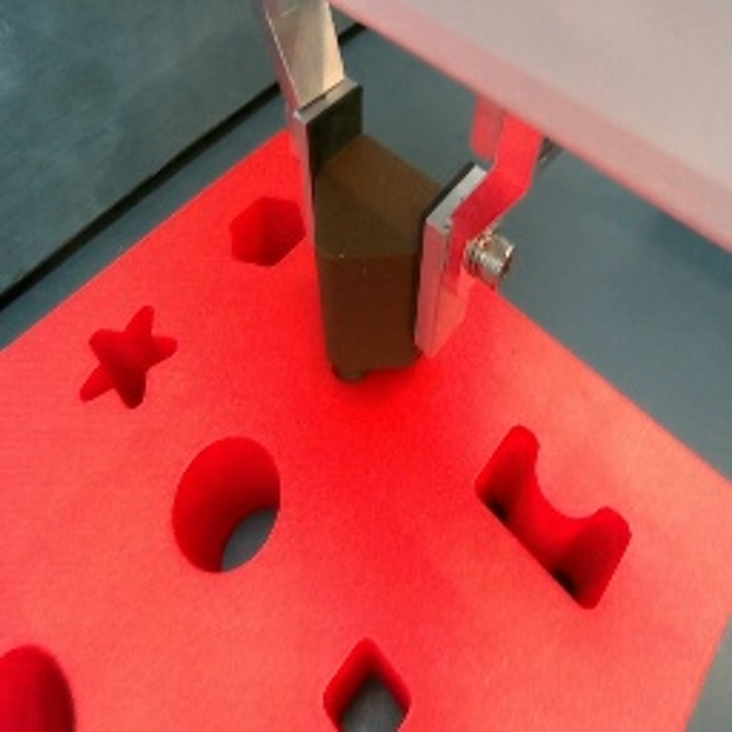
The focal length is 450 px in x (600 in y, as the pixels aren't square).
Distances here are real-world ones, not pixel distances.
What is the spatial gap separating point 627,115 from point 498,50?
22 mm

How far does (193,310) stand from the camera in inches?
7.17

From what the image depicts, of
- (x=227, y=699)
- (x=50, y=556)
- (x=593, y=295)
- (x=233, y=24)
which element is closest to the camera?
(x=227, y=699)

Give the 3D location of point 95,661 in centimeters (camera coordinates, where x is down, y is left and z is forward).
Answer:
(6.3, 7.4, 12.6)

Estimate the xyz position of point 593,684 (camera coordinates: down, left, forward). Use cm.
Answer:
(6.2, -6.1, 11.5)

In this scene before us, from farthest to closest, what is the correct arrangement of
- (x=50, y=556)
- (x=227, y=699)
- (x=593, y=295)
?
(x=593, y=295), (x=50, y=556), (x=227, y=699)

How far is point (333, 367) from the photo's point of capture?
0.17 metres

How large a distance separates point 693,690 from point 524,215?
0.20m

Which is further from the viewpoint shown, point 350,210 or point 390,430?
point 390,430

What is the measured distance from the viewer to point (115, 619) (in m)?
0.13

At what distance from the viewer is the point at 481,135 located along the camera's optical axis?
0.11 metres

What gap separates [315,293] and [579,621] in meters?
0.12

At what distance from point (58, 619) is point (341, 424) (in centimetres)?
9.6

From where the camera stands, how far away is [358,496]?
5.60 inches

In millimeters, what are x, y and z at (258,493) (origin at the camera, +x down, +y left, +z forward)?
(39, 40, 182)

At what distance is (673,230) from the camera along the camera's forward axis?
0.25 meters

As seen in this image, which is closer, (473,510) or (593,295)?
(473,510)

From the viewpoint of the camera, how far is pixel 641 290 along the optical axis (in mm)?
233

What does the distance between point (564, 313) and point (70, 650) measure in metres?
0.23

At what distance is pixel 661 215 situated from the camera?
0.26 meters

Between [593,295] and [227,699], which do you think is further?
[593,295]

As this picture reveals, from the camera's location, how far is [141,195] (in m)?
0.30

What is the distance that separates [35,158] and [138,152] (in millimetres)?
57
